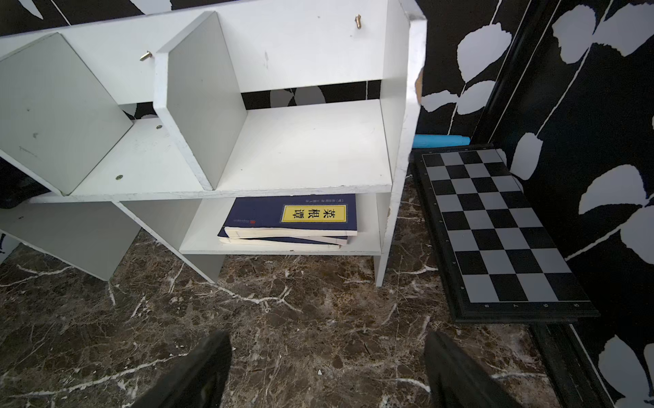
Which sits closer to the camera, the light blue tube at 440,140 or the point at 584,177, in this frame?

point at 584,177

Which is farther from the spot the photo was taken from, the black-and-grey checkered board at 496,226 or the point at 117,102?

black-and-grey checkered board at 496,226

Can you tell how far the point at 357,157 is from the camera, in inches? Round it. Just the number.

10

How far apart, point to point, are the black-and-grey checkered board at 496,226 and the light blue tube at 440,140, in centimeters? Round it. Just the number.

28

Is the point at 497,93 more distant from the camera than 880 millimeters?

no

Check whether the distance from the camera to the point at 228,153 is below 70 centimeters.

yes

